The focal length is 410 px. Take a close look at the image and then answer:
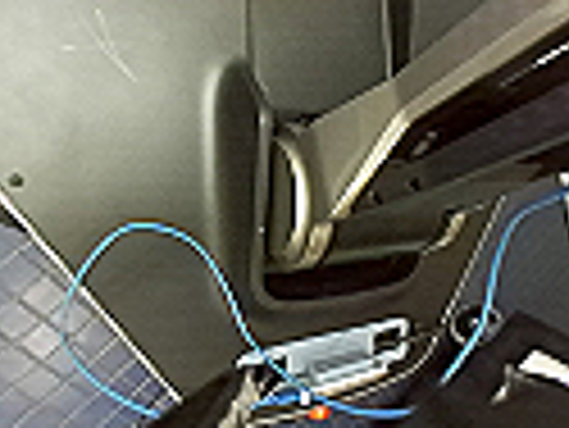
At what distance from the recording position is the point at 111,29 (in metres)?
0.314

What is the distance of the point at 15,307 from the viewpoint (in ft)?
1.882

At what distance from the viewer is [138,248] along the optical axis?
0.328 meters

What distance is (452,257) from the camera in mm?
490

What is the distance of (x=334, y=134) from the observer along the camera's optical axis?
0.950 feet

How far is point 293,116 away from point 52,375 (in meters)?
0.529

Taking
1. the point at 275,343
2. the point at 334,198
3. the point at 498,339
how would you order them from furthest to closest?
the point at 498,339 > the point at 275,343 > the point at 334,198

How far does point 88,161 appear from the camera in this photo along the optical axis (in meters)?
0.312

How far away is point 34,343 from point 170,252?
39.8cm

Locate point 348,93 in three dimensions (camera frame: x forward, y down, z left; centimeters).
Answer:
(45.5, -13.4, -7.1)

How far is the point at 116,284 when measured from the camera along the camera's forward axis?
12.68 inches

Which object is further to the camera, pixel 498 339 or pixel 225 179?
pixel 498 339

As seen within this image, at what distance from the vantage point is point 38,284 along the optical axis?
58.0cm

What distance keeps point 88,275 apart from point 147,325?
2.47 inches

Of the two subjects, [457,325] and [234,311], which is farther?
[457,325]

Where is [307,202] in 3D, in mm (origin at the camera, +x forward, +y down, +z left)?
(310, -9, -18)

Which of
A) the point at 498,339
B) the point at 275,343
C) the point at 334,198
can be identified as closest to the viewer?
the point at 334,198

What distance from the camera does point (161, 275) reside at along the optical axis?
1.113ft

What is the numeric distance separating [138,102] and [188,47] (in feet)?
0.203

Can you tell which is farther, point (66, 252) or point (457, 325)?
point (457, 325)

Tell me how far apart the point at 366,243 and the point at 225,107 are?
0.545 ft

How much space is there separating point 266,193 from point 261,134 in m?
0.049

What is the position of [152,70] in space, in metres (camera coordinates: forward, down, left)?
(0.330, -0.114, 0.104)
